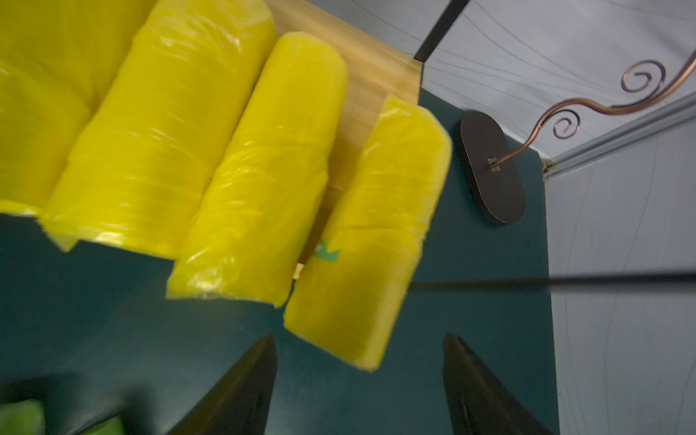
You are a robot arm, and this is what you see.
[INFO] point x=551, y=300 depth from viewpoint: 47.6 centimeters
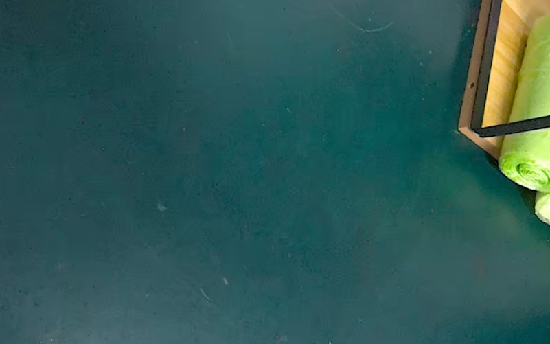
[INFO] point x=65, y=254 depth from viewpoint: 20.1 centimeters
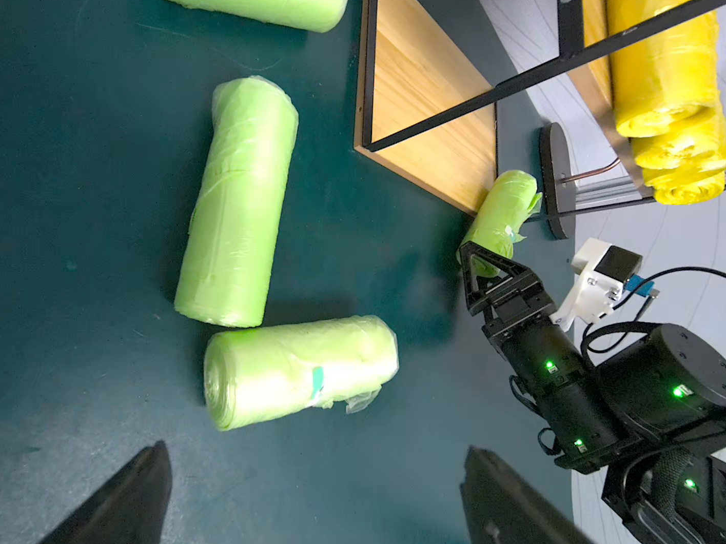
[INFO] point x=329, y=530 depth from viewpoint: 27.0 centimeters
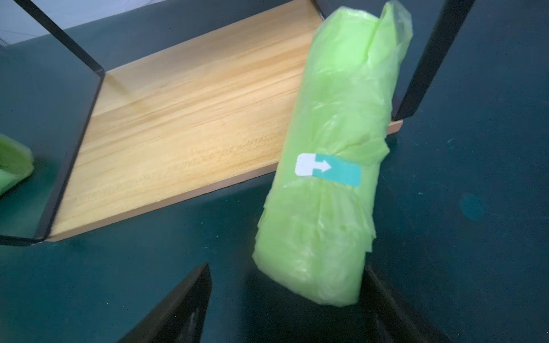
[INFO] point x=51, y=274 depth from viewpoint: 15.0 centimeters
